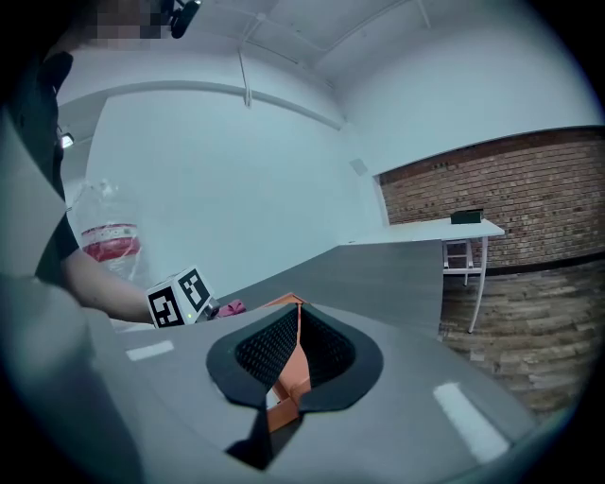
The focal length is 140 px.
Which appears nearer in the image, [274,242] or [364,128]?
[274,242]

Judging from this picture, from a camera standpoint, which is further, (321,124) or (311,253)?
(321,124)

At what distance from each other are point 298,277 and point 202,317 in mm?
567

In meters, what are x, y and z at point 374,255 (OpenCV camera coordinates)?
(0.392, 0.103, 0.719)

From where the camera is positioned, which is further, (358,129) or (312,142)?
(358,129)

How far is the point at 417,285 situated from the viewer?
350mm

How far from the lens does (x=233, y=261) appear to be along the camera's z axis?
0.710 m

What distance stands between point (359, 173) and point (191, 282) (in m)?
1.816

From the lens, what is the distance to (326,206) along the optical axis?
117.6 centimetres

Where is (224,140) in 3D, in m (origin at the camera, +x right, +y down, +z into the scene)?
(-0.466, -0.580, 0.703)

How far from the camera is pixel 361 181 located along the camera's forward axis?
1554 millimetres

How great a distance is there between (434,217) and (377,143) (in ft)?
3.442

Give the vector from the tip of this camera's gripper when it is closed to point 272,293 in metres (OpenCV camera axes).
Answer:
(-0.120, 0.195, 0.484)

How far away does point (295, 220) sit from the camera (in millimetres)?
972

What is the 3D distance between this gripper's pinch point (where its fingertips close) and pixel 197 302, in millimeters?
150

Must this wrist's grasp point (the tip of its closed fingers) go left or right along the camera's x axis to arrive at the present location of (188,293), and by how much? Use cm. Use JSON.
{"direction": "left", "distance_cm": 14.0}

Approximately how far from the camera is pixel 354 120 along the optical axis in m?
1.454

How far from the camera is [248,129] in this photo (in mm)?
795

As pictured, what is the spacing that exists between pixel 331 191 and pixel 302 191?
0.340 m

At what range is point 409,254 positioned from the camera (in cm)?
57.9

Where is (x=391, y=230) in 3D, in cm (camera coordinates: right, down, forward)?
(84.7, -6.1, 122.0)

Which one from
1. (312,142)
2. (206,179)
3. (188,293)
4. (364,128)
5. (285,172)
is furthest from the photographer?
(364,128)

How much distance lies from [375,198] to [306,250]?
1109 mm

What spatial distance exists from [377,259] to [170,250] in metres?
0.999

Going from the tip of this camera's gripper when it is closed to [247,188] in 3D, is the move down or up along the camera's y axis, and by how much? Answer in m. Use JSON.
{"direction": "up", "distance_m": 0.333}

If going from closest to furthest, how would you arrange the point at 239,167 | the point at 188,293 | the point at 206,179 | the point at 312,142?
the point at 188,293 → the point at 206,179 → the point at 239,167 → the point at 312,142

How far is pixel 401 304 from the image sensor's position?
0.303 m
